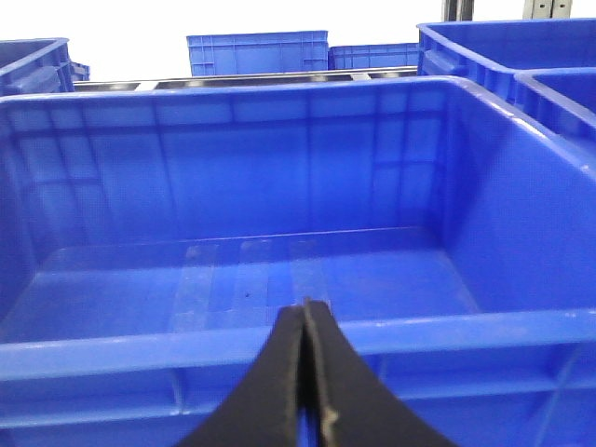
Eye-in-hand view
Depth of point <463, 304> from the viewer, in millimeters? I'd say 374 mm.
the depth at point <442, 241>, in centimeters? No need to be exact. It's about 44 cm away.
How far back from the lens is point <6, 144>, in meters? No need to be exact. 0.39 m from the camera.
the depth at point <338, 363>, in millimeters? 84 mm or so.
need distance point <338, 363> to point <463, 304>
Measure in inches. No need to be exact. They're about 13 in apart.
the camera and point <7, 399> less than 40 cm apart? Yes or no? Yes.
